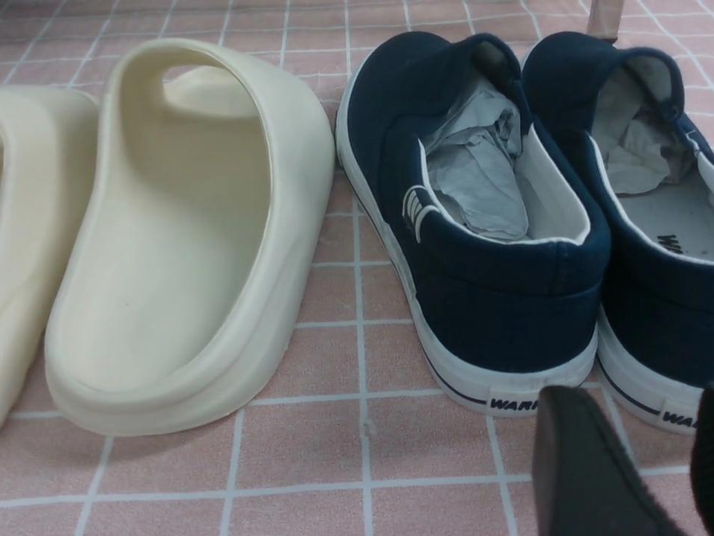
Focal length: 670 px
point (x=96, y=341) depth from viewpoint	0.287 metres
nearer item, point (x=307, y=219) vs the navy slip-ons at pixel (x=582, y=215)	the navy slip-ons at pixel (x=582, y=215)
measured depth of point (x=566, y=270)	0.227 metres
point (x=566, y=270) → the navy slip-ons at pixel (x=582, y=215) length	0.029 metres
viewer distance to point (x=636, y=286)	0.245 metres
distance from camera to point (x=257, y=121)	0.382 metres
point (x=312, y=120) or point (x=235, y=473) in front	point (x=235, y=473)
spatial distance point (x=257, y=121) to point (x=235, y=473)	0.202 metres
